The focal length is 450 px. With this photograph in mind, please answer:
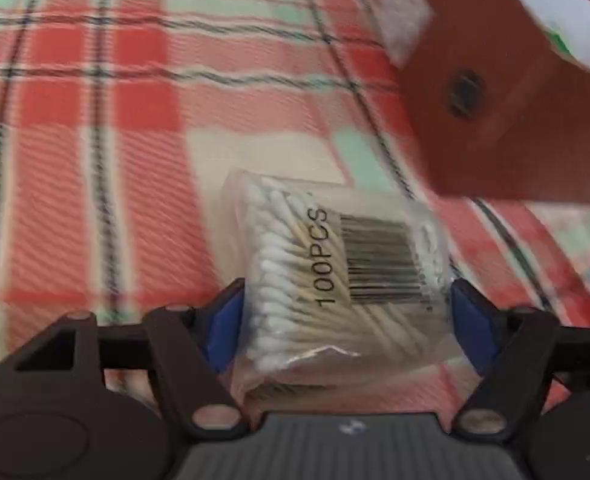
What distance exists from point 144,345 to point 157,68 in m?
0.164

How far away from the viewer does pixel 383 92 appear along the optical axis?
258 millimetres

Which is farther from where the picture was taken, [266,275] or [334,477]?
[266,275]

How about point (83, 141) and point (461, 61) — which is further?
point (461, 61)

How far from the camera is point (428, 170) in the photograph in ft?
0.756

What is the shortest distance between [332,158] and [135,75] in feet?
0.348

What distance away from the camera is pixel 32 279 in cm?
13.6

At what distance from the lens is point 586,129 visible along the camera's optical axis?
0.613 ft

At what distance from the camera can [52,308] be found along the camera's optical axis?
0.133 metres

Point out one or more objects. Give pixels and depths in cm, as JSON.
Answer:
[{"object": "box", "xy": [543, 132], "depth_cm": 18.8}, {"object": "plaid tablecloth", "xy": [59, 96], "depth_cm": 18.1}]

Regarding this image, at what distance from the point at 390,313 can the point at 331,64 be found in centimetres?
18.1

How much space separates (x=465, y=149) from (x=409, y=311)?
0.107m

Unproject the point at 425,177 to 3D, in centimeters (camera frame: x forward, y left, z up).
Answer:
(22.7, -6.8, 3.2)

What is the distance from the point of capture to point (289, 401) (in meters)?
0.139

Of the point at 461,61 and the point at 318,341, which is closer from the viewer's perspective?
the point at 318,341

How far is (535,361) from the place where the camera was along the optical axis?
74 millimetres

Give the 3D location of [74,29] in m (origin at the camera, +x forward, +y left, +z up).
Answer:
(0.207, 0.124, 0.109)

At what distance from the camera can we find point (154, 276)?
0.153 m
